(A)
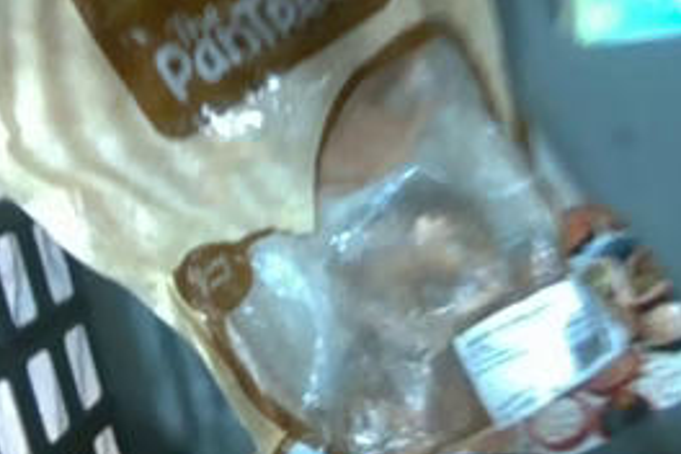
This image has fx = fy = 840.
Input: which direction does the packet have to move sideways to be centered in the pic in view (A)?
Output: Right
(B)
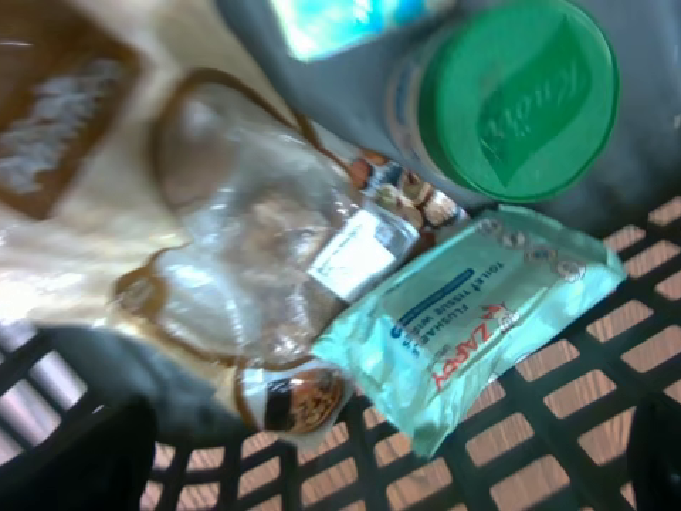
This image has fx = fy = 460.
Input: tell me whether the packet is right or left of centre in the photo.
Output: Right
